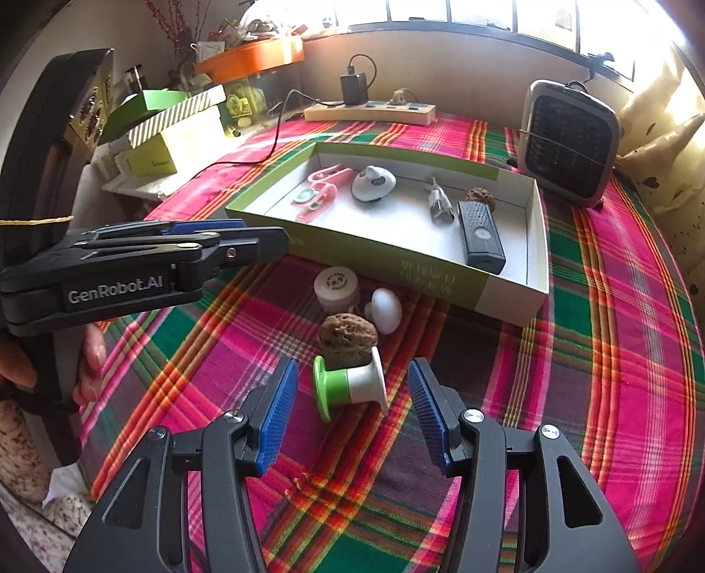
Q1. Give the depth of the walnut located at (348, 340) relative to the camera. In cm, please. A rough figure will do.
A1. ~13 cm.

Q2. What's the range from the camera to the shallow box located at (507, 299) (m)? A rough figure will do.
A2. ~0.13 m.

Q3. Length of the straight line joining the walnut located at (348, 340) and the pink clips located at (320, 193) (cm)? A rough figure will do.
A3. ~15 cm.

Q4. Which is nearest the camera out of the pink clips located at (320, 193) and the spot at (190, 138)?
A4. The pink clips located at (320, 193).

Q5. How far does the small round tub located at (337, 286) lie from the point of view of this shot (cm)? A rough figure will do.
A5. ~16 cm.

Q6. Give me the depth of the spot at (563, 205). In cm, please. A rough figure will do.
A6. ~22 cm.

